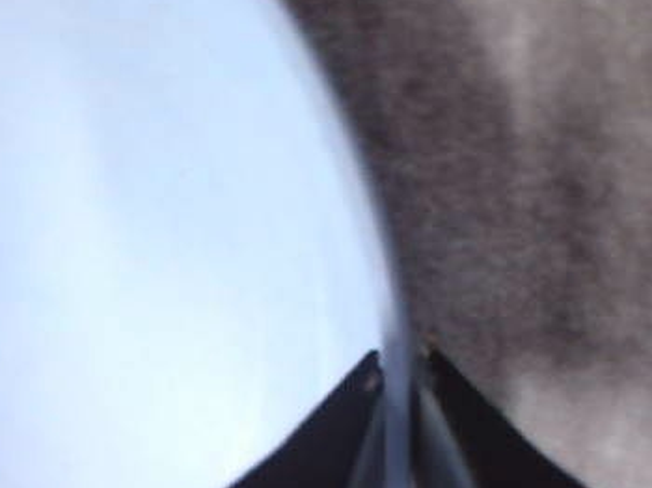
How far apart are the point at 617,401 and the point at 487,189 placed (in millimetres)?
38

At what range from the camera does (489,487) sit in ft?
0.29

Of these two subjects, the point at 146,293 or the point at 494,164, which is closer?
the point at 494,164

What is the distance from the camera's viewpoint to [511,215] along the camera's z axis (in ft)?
0.42

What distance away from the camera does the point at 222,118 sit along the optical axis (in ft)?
0.48

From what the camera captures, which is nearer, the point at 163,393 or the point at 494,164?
the point at 494,164

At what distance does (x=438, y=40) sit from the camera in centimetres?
12.9

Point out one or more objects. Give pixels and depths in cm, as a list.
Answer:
- blue plate (71, 174): 16.7 cm

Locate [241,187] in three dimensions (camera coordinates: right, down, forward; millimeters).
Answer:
(-15, -10, 150)

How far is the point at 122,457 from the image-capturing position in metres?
0.18

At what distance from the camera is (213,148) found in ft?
0.49

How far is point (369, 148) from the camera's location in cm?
14.0

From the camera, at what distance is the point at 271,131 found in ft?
0.47

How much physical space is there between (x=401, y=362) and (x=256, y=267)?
4.0 cm

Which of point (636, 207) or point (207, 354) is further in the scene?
point (207, 354)

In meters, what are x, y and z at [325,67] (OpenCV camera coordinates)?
(0.000, -0.030, 0.142)

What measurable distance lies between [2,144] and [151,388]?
0.06 metres

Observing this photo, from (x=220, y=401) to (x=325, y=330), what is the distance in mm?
28
